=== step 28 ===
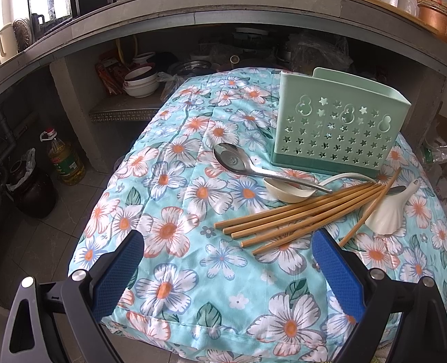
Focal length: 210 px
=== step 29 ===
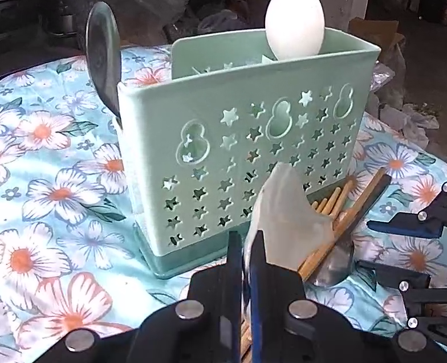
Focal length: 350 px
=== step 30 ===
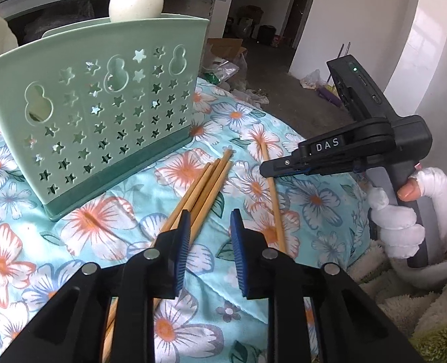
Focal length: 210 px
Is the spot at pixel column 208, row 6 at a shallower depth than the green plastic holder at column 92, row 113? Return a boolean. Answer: false
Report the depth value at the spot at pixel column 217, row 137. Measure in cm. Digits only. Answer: 26.1
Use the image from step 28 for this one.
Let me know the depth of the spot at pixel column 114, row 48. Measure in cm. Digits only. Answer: 81.8
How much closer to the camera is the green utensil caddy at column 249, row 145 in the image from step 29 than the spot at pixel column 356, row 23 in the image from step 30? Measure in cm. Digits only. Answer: 127.3
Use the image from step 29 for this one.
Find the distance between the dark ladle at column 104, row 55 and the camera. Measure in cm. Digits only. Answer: 17.7
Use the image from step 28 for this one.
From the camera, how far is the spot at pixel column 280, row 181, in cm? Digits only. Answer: 27.3
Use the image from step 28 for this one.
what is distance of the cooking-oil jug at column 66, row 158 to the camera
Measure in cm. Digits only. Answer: 89.7
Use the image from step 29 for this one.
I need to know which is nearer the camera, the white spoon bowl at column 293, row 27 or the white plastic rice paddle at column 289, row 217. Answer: white plastic rice paddle
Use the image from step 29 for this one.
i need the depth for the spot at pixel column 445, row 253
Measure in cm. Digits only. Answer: 26.0
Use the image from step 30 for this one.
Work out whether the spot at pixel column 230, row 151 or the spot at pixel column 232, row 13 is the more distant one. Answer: spot at pixel column 232, row 13
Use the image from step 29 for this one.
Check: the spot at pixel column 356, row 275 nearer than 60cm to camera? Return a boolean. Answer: true
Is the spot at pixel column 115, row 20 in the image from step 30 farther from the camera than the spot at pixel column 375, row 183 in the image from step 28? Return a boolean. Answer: false
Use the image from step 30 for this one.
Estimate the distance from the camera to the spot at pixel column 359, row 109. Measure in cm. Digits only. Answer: 15.2
